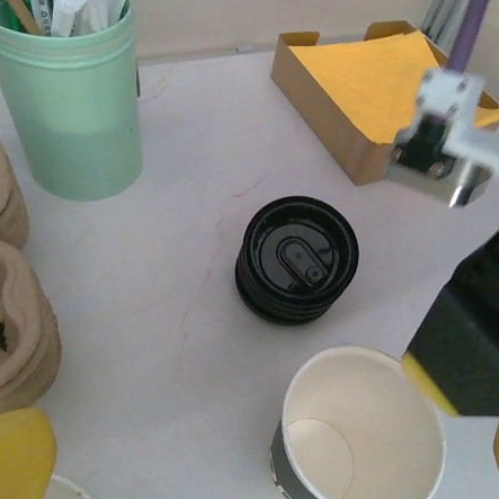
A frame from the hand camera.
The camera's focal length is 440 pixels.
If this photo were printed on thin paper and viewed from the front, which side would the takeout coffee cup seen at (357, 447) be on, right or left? Right
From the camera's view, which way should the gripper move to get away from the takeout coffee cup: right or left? Left
